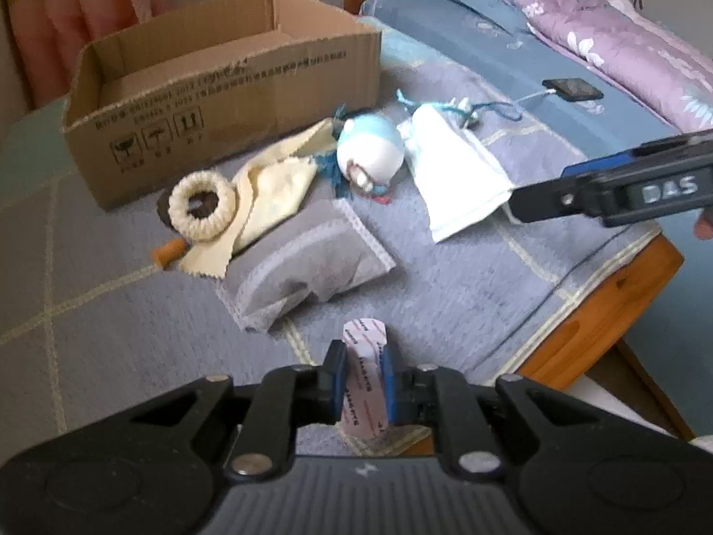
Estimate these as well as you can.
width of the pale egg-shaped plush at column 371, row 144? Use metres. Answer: 0.045 m
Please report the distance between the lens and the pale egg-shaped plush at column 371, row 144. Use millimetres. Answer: 241 mm
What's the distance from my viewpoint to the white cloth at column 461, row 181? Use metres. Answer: 0.238 m
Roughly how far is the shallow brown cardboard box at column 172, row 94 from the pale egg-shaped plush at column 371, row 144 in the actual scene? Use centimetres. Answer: 13.8 cm
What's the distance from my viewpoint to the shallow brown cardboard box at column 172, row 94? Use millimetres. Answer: 217 mm
